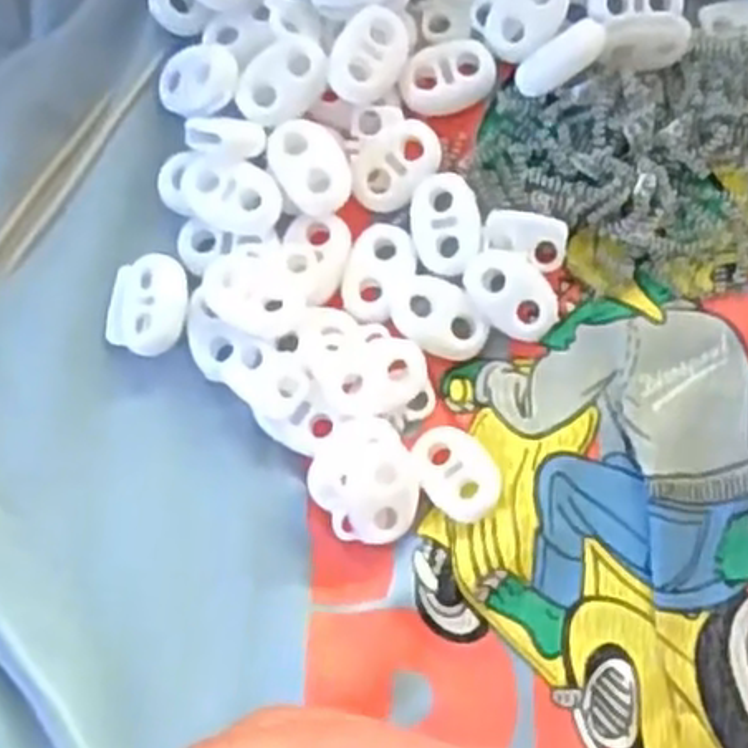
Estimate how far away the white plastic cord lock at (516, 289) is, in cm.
24.4
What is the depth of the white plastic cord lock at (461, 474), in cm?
23.7
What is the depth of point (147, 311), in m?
0.242
